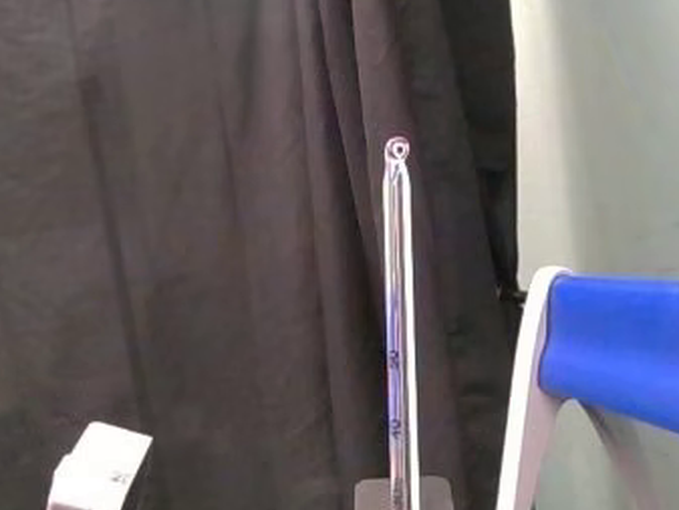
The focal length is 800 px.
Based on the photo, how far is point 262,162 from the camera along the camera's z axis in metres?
1.146

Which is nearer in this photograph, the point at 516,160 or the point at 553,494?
the point at 516,160

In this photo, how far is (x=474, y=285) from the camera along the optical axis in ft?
3.014

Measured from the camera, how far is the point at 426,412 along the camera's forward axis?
0.885 meters

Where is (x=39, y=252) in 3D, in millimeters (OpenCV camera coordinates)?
(-439, -4, 1167)

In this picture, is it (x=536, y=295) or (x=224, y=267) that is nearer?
(x=536, y=295)

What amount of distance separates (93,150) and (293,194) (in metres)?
0.304

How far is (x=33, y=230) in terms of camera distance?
3.825 ft

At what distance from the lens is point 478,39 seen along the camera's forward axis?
1151mm

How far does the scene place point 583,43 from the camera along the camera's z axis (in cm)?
110.8

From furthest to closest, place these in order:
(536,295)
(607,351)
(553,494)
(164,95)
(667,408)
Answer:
(553,494) → (164,95) → (536,295) → (607,351) → (667,408)

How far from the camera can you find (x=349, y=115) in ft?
3.182

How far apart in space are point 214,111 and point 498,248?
1.513ft

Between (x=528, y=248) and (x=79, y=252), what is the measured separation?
0.696 metres

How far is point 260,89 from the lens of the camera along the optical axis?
1149mm

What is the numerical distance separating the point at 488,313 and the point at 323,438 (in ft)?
1.061

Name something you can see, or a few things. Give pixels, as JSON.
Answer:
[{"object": "thermometer", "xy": [401, 325]}]

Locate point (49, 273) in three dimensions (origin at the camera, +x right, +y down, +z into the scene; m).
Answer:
(-0.424, 0.026, 1.168)
